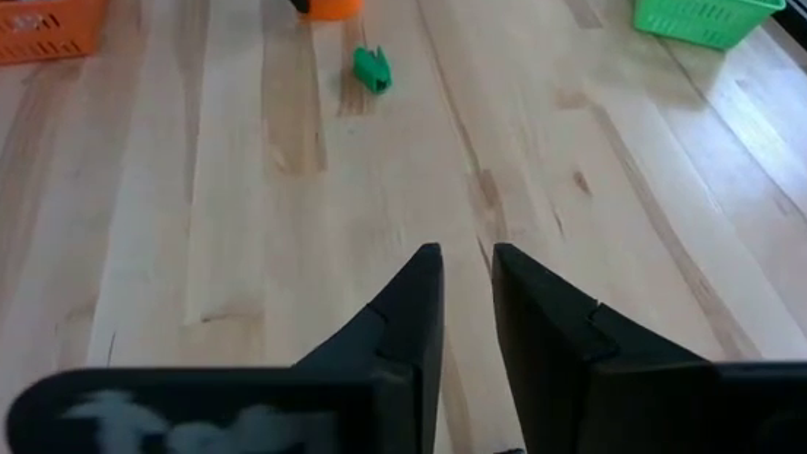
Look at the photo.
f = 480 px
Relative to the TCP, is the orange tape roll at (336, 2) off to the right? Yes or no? No.
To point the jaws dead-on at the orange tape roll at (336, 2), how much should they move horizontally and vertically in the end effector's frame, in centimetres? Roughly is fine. 9 cm to the left and 6 cm up.
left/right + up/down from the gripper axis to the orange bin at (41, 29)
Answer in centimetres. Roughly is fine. 29 cm to the left and 4 cm up.
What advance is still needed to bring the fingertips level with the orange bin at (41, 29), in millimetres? 260 mm.
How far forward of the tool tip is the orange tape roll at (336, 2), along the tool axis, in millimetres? 338 mm.
